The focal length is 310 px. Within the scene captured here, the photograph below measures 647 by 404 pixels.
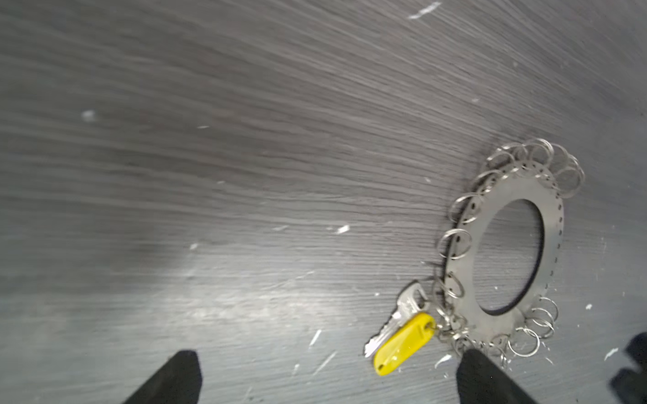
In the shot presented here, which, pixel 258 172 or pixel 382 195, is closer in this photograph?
pixel 258 172

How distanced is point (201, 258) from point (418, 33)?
15.0cm

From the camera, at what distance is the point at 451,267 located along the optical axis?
20.3cm

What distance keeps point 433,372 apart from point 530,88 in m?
0.199

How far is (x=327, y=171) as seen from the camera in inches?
5.93

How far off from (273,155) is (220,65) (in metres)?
0.040

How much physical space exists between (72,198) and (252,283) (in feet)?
0.249

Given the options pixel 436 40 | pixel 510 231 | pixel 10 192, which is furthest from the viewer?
pixel 510 231

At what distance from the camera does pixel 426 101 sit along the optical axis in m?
0.170

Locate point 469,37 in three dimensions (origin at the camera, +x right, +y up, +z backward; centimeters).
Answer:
(8.6, 9.0, -17.6)

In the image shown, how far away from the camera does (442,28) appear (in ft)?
0.545

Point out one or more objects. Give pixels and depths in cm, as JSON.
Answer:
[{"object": "keys", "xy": [402, 342], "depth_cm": 19.3}]

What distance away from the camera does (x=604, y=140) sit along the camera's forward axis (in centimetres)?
27.0

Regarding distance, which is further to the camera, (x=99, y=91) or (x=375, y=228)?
(x=375, y=228)

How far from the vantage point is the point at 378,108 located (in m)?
0.157

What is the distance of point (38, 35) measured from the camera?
0.095 m

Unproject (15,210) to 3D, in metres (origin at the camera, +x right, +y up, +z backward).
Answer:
(-0.101, -0.003, -0.101)

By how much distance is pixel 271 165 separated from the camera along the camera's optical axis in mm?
138
